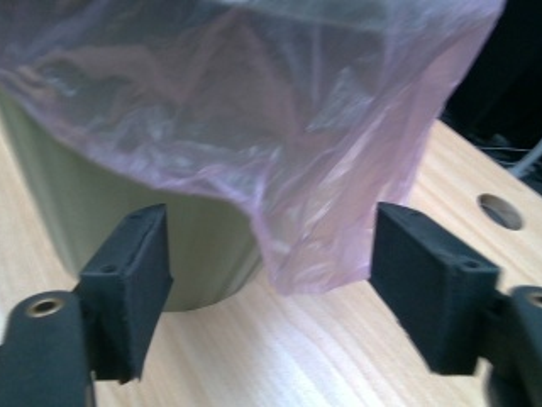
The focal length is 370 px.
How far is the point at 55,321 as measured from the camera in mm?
58

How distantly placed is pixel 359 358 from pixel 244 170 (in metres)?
0.184

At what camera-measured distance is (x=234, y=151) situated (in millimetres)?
105

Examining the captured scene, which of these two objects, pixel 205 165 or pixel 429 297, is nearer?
pixel 429 297

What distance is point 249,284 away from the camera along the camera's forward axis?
251mm

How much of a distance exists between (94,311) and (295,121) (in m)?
0.065

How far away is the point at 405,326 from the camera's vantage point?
88 mm

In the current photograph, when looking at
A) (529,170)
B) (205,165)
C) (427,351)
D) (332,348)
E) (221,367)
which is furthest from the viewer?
(529,170)

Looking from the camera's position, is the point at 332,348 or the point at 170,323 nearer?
the point at 170,323

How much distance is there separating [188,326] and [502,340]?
7.19 inches

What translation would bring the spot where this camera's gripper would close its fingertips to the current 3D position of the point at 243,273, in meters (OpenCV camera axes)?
(-0.017, 0.035, 0.106)

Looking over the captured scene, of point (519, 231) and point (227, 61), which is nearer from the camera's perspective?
point (227, 61)

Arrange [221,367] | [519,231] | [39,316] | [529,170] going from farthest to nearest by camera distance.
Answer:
[529,170] > [519,231] > [221,367] > [39,316]

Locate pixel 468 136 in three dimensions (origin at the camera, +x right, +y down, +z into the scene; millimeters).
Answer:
(856, -292, 1672)

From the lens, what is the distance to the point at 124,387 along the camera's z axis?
0.612 feet

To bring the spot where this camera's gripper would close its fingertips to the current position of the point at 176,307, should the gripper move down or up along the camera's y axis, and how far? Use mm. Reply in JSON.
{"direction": "down", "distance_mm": 56}

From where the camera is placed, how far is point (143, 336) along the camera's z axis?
7.5 centimetres

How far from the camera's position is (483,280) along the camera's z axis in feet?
0.230

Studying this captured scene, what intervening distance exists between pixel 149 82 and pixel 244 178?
1.49 inches

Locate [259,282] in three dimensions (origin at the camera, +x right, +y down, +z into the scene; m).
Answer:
(-0.008, 0.054, 0.254)

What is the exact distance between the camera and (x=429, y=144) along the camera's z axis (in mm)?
454

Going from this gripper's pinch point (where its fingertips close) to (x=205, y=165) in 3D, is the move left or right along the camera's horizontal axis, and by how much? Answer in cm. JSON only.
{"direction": "left", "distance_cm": 1.8}

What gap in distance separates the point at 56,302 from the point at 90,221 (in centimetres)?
10.5

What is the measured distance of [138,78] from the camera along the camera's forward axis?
0.286ft

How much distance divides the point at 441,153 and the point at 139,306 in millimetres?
444

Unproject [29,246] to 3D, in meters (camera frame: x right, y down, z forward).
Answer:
(-0.151, 0.027, 0.218)

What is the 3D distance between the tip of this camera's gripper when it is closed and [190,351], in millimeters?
133
